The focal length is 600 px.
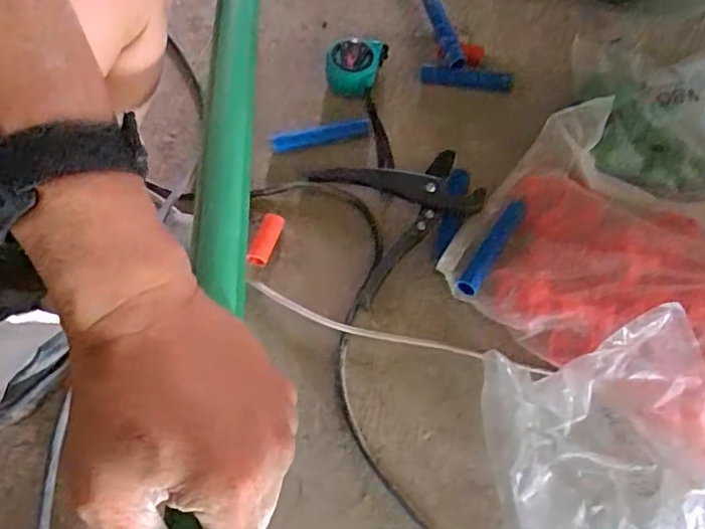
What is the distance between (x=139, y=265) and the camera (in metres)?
0.234

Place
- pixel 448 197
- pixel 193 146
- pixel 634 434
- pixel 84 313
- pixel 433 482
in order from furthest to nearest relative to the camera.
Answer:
pixel 193 146 > pixel 448 197 > pixel 433 482 > pixel 634 434 > pixel 84 313

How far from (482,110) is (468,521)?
0.438 m

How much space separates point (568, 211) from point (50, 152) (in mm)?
474

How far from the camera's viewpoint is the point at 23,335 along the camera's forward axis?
363 mm

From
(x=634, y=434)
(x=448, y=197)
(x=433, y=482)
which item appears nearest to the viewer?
(x=634, y=434)

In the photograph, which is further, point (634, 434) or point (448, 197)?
point (448, 197)

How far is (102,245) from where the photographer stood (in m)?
0.226

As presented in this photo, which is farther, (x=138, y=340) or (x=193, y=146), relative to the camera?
(x=193, y=146)

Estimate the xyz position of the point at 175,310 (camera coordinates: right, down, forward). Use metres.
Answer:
(-0.071, 0.018, 0.238)

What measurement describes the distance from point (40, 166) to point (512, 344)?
0.437 meters

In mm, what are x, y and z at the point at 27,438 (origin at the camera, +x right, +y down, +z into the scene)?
(-296, 159, 542)

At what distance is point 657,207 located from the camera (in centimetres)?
56.2

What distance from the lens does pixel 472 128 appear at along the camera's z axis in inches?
27.05

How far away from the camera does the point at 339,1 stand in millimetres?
810

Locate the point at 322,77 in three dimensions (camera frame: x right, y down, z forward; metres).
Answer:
(-0.035, -0.216, 0.689)

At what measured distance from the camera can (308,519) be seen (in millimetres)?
507

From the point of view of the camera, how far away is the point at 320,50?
2.314 ft

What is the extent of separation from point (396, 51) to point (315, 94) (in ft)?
0.406

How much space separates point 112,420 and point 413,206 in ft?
1.427

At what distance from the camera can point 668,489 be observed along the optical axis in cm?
40.7

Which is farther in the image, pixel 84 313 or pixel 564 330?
pixel 564 330

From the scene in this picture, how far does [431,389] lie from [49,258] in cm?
39.0
